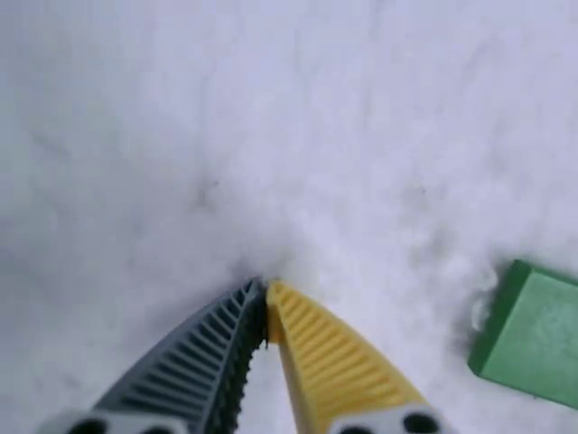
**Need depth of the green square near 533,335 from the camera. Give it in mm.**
113 mm

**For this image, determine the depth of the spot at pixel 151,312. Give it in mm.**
126 mm

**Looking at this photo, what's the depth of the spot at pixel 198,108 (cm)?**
11.3 cm

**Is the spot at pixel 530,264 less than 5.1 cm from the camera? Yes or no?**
no

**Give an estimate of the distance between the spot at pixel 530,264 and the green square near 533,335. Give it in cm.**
2.0 cm

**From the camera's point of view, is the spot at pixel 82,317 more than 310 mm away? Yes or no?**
no

